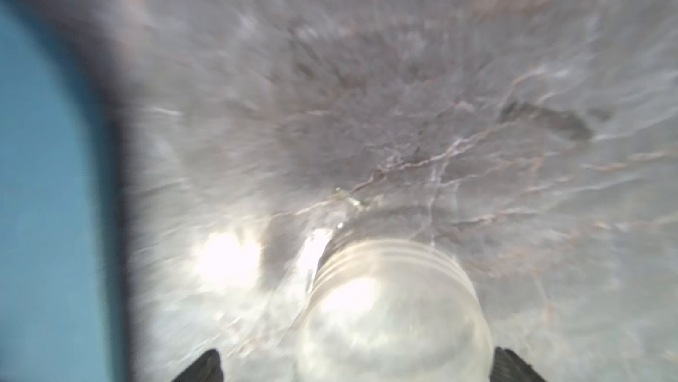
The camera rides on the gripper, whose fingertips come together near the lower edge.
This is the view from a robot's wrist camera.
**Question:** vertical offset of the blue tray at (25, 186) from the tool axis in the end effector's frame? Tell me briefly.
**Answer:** Should be 5.0 centimeters up.

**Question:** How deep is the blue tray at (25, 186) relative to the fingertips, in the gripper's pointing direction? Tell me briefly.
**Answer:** Around 2.4 centimeters forward.

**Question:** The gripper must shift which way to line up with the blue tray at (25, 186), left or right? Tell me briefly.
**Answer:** Looks like left.

